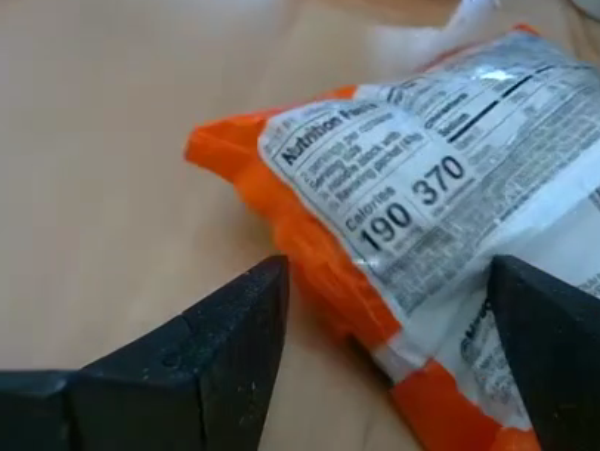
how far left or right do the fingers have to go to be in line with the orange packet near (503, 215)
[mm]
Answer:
right by 27
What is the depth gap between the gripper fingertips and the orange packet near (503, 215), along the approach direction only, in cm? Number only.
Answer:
0.5
